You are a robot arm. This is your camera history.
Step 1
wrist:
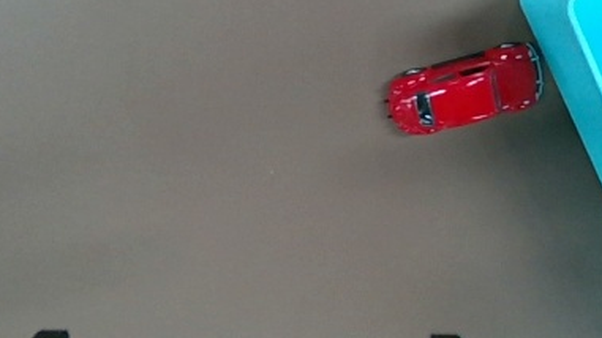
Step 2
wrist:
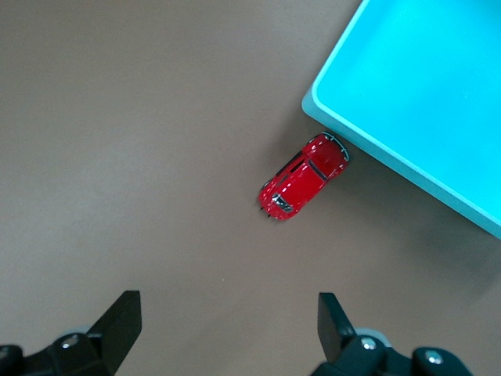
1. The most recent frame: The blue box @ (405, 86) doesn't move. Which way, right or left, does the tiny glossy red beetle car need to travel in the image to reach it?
right
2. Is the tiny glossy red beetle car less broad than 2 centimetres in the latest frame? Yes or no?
no
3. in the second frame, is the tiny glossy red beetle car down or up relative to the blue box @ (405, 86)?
down
